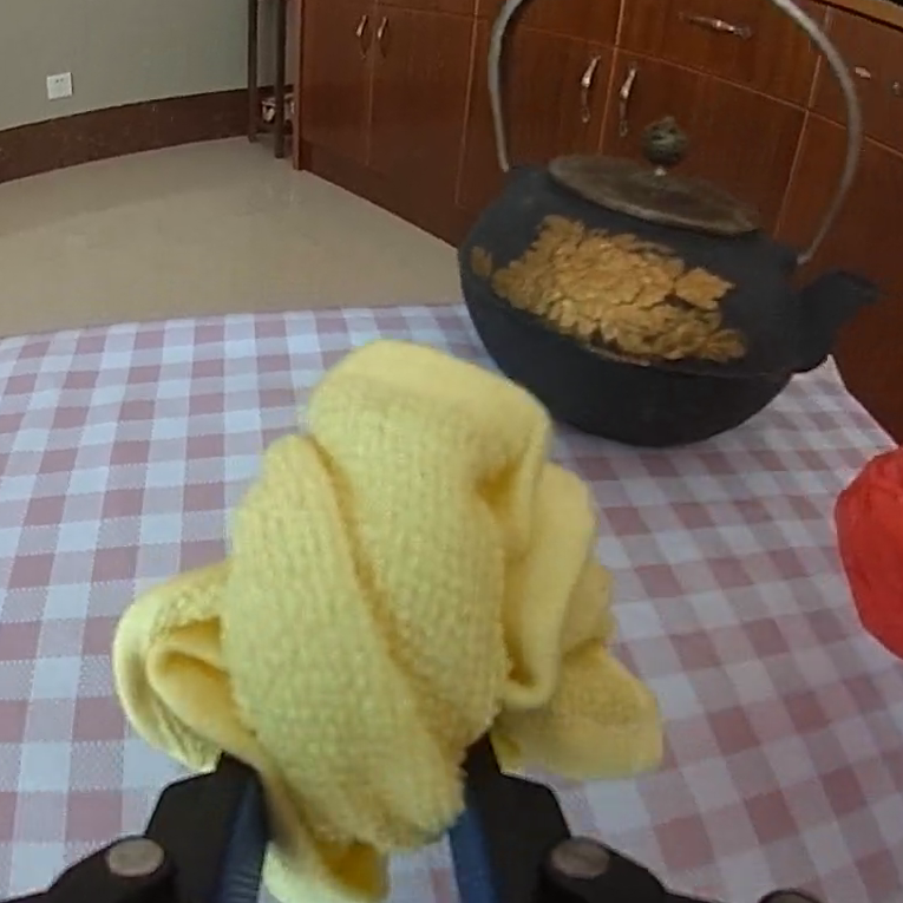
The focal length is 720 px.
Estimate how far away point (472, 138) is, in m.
1.372
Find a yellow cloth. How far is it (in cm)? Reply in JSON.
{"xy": [410, 594], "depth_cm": 9.3}
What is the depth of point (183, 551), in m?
0.235
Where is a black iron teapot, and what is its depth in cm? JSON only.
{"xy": [626, 290], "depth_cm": 23.6}
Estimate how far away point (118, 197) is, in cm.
184.4
